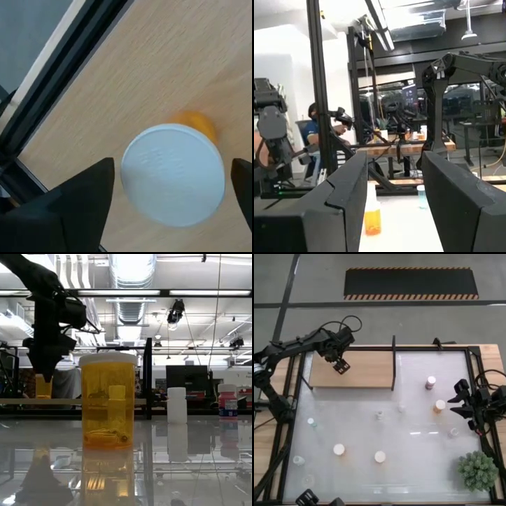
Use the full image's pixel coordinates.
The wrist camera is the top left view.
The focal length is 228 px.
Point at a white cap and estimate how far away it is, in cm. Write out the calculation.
Position in the image: (171, 183)
Edges: (128, 198), (219, 152)
Size in pixels = sqrt((219 - 128)^2 + (198 - 152)^2) = 102 px
True size ≈ 4.3 cm
Distance = focal length * true size / size in pixels = 228 * 4.3 / 102 = 9.6 cm
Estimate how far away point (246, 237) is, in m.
0.160
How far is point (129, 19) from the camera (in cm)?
14.8
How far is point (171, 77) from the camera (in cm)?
14.9
